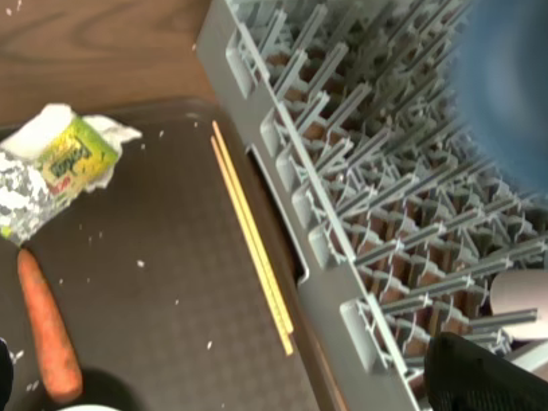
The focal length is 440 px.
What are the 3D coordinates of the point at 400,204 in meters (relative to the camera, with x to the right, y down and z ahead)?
(0.144, -0.001, 0.528)

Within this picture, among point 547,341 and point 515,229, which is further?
point 515,229

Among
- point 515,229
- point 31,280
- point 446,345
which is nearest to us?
point 446,345

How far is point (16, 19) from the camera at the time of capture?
0.455m

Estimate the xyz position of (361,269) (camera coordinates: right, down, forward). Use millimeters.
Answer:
(92, 68, 481)

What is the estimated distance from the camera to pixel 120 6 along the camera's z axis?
510 mm

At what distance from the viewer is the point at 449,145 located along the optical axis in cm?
58.6

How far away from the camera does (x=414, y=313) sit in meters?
0.471

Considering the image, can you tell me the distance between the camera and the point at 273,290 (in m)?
0.443

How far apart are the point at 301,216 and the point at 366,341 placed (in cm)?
12.5

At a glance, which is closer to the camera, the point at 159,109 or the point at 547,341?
the point at 159,109

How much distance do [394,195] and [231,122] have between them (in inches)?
7.56

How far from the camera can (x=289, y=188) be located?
0.431 meters

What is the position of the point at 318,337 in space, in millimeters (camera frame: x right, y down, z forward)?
(43, 131, 441)

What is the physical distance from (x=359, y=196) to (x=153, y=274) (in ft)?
0.696

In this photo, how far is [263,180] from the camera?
0.475m

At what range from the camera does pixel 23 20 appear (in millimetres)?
457

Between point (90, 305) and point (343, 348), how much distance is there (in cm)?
23.4

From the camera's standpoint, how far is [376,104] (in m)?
0.548

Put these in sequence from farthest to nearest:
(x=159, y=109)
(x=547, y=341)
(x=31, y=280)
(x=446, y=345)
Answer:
(x=547, y=341) → (x=159, y=109) → (x=31, y=280) → (x=446, y=345)

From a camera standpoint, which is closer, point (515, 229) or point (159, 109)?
point (159, 109)

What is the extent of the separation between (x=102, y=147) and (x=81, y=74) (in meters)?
0.111

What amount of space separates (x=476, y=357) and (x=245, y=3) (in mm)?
487
